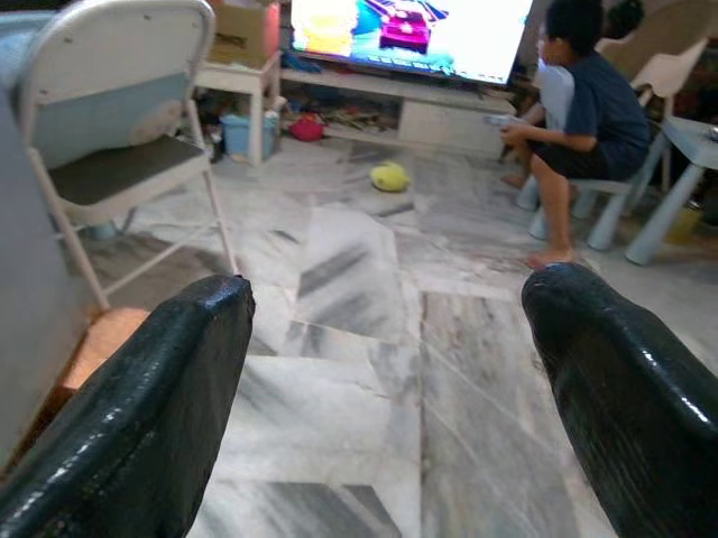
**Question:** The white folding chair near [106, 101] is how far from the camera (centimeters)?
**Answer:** 88.4cm.

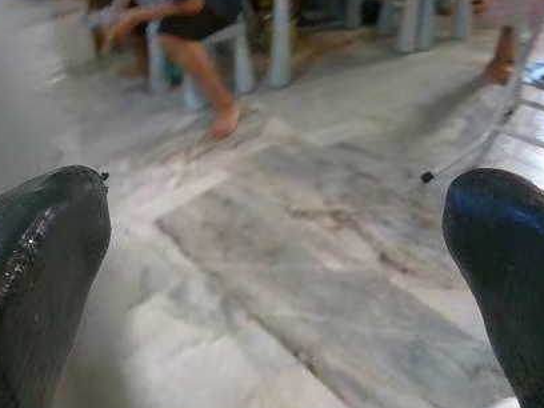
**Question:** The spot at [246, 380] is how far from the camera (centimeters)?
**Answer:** 109.2cm.

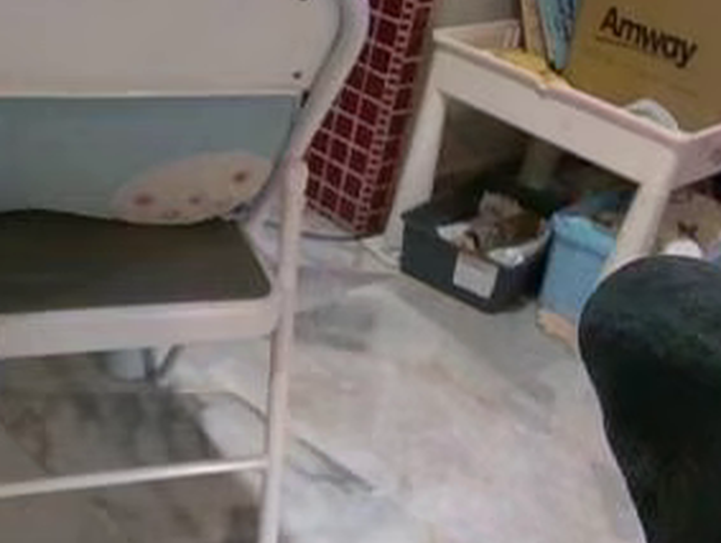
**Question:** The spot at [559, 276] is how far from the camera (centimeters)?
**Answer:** 178.0cm.

